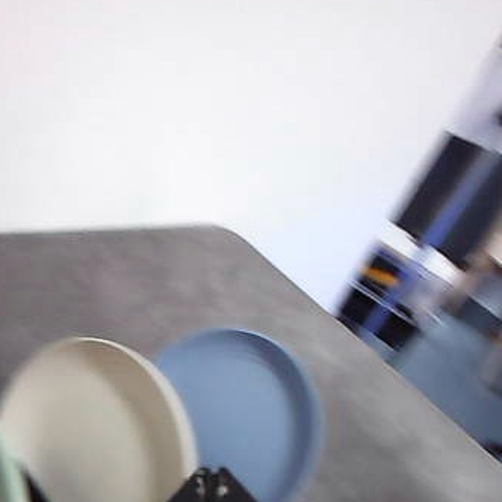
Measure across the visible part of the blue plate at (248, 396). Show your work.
Actual size ≈ 17.4 cm
Edge pixels: (215, 330), (290, 499)
Size in the image = √((290 - 215)² + (499 - 330)²) = 185 px
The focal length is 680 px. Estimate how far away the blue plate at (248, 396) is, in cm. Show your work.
Depth = focal length · actual size / size in the image = 680 · 17.4 / 185 = 64.0 cm
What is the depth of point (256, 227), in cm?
130.1
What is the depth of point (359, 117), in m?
1.27
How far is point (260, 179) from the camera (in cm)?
120.8
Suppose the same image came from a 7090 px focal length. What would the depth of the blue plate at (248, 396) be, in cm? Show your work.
Depth = focal length · actual size / size in the image = 7090 · 17.4 / 185 = 666.8 cm
